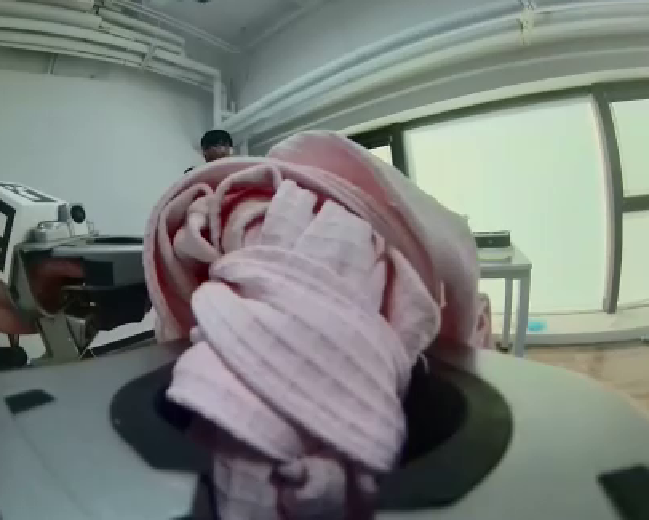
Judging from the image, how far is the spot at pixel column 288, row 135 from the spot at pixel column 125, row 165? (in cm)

164

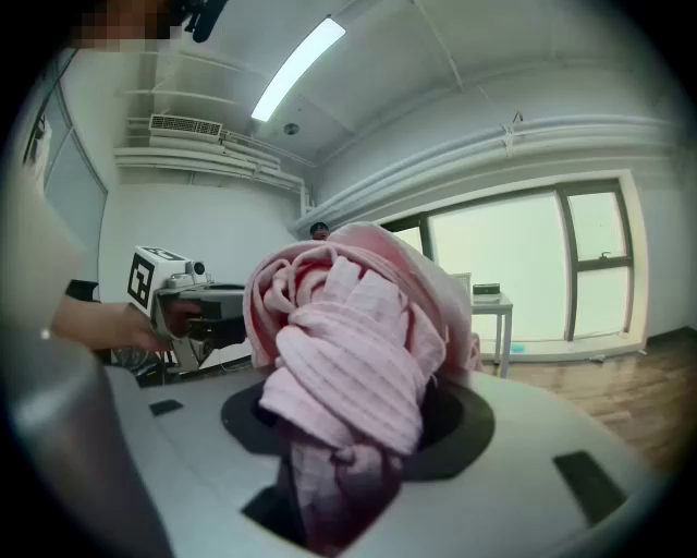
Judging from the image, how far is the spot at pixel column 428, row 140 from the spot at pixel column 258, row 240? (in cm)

262

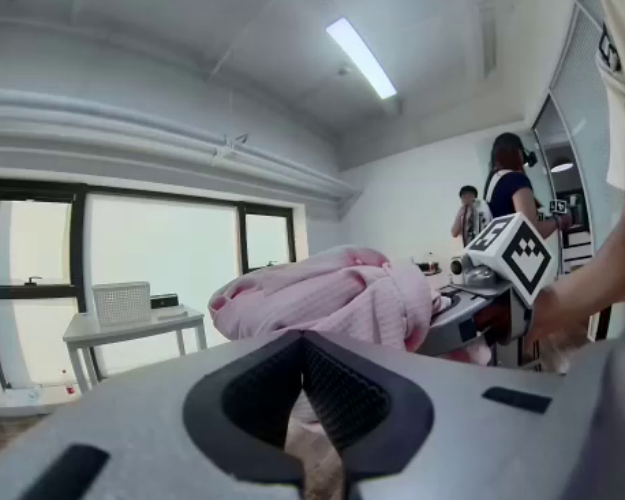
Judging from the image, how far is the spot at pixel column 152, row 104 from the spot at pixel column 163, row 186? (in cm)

77

